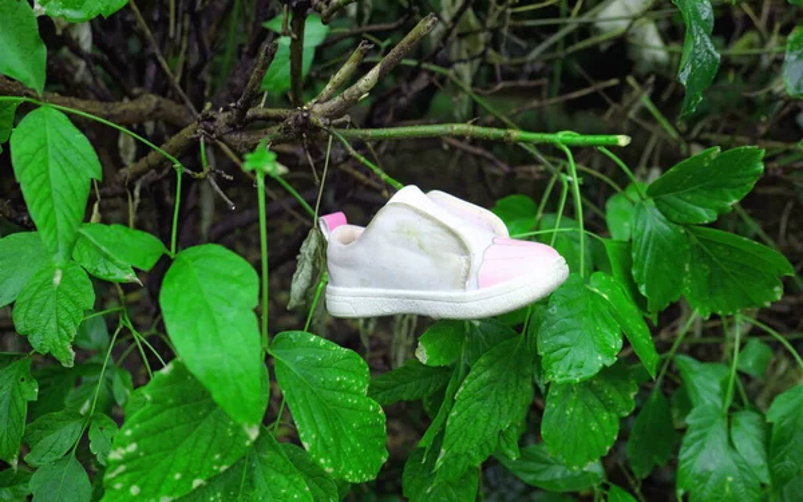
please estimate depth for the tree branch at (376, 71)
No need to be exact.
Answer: About 26 inches.
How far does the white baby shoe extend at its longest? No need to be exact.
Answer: About 6 inches.
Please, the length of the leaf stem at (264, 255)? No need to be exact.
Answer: About 4 inches.
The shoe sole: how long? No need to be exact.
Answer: About 6 inches.
